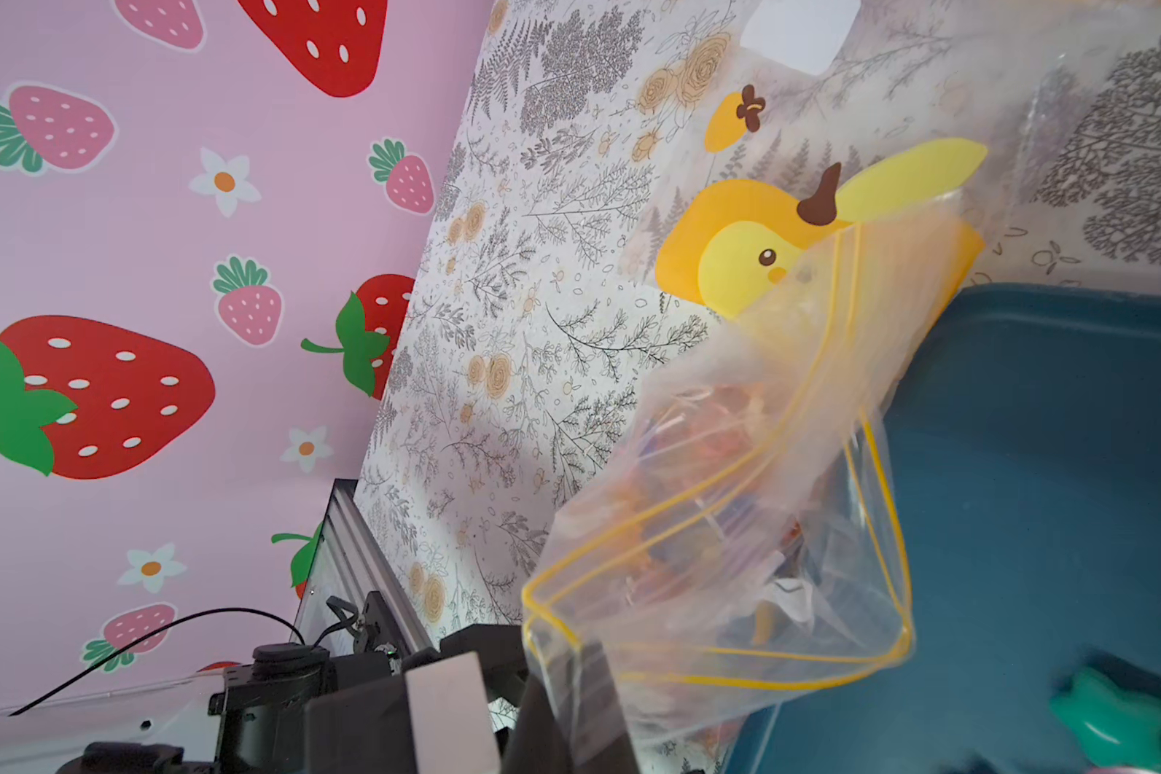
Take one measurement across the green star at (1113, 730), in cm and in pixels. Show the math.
Actual span ≈ 2.3 cm
Endpoints: (1097, 766), (1130, 693)
Apparent span = √((1130 - 1097)² + (766 - 693)²) = 80 px
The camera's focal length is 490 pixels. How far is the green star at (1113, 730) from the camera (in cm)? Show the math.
Distance = focal length · actual span / apparent span = 490 · 2.3 / 80 = 14.1 cm
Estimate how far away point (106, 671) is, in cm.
60.2
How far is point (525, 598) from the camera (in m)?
0.11
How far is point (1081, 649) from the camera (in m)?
0.15
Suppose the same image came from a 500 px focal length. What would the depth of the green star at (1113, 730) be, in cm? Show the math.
Distance = focal length · actual span / apparent span = 500 · 2.3 / 80 = 14.4 cm
